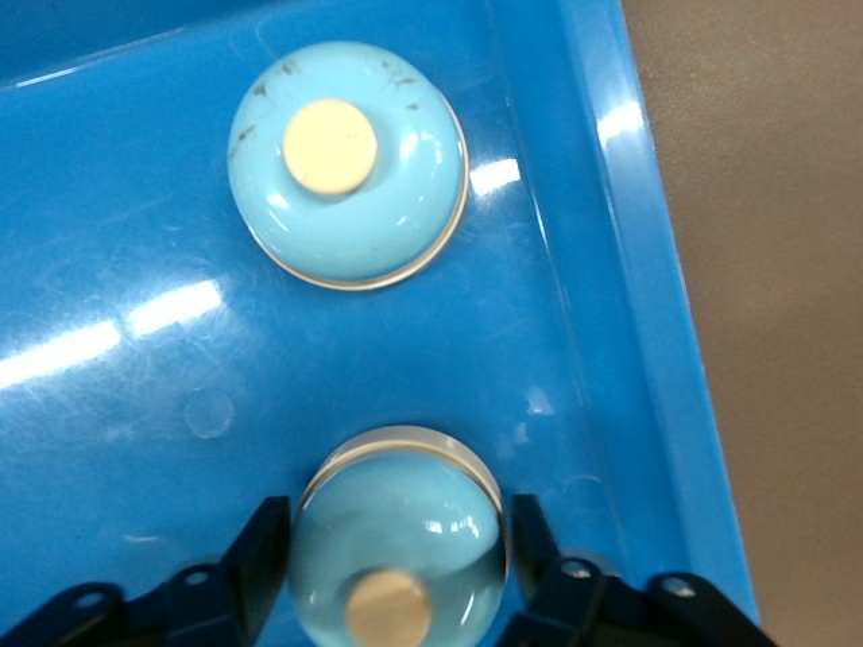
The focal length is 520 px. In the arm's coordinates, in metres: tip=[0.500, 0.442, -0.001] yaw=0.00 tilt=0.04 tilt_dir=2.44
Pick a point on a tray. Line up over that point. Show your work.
Tray: at (181, 380)
Spot straight below the gripper: (400, 515)
Error right in the picture ≈ -0.065 m
Error up in the picture ≈ 0.045 m
Picture right, in the arm's axes = (cos(yaw), sin(yaw)) = (cos(0.00), sin(0.00)) = (1.000, 0.000)
Picture up, in the arm's axes = (-sin(yaw), cos(yaw)) = (0.000, 1.000)
Move = error right × picture right + error up × picture up = -0.065 × (1.000, 0.000) + 0.045 × (0.000, 1.000) = (-0.065, 0.045) m
New position = tip + move = (0.500, 0.442) + (-0.065, 0.045) = (0.435, 0.487) m
Distance to move = √((-0.065)² + 0.045²) = 0.079 m
Lined up before moving (within 0.02 m)? 0.079 ≥ 0.02, so no
